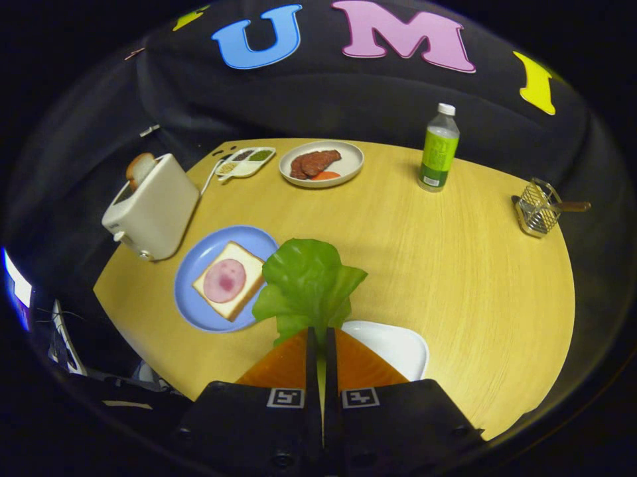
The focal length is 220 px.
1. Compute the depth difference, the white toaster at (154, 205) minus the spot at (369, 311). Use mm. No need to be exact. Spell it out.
Forty-eight millimetres.
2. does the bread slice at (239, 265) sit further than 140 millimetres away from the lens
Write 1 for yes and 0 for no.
1
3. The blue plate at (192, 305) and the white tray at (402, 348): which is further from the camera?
The blue plate.
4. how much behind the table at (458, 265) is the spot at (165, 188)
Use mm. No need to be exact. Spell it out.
Sixty-six millimetres.
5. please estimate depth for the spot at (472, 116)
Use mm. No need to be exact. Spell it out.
Three hundred eighty-six millimetres.
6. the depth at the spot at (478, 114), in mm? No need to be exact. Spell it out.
Three hundred seventy-two millimetres.
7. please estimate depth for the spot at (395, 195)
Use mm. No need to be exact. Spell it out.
Four hundred ten millimetres.
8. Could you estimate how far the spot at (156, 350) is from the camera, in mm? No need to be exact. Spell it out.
Two hundred fifty-nine millimetres.
